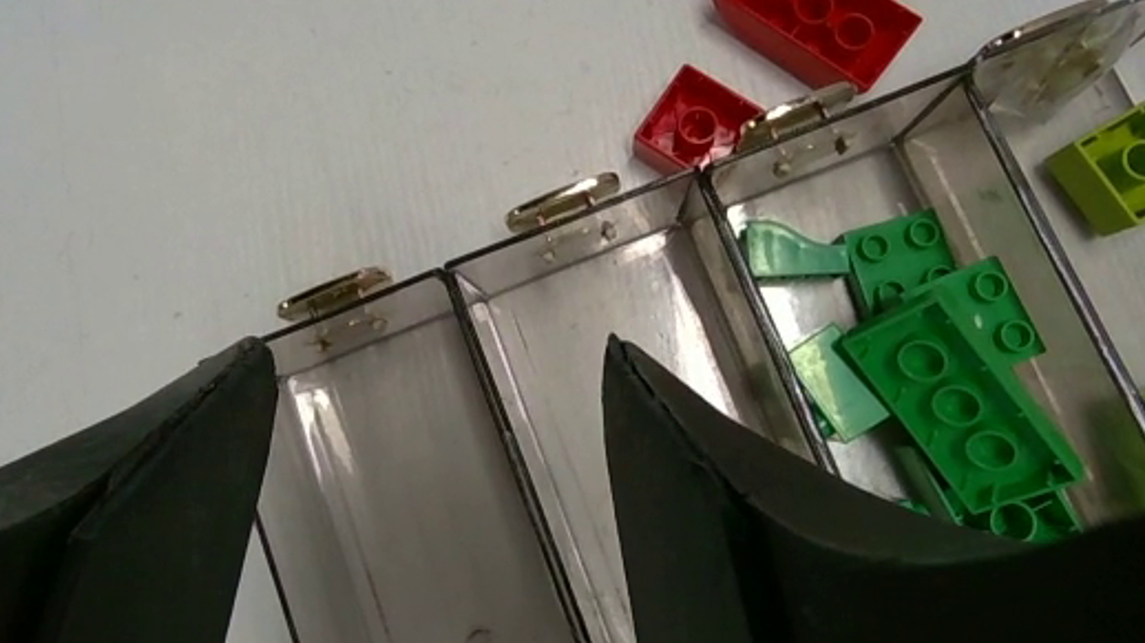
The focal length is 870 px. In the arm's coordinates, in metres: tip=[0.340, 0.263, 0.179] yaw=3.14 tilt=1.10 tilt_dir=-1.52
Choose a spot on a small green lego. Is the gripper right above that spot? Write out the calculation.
Small green lego: at (1119, 173)
Going straight down, the gripper lands at: (509, 408)
Error right in the picture ≈ 0.197 m
Error up in the picture ≈ 0.071 m
Picture right, in the arm's axes = (cos(yaw), sin(yaw)) = (cos(3.14), sin(3.14)) = (-1.000, 0.002)
Picture up, in the arm's axes = (-sin(yaw), cos(yaw)) = (-0.002, -1.000)
Move = error right × picture right + error up × picture up = 0.197 × (-1.000, 0.002) + 0.071 × (-0.002, -1.000) = (-0.197, -0.071) m
Target = tip + move = (0.340, 0.263) + (-0.197, -0.071) = (0.143, 0.192) m
Length of the move = √((-0.197)² + (-0.071)²) = 0.209 m
Lined up (within 0.02 m)? 0.209 ≥ 0.02, so no
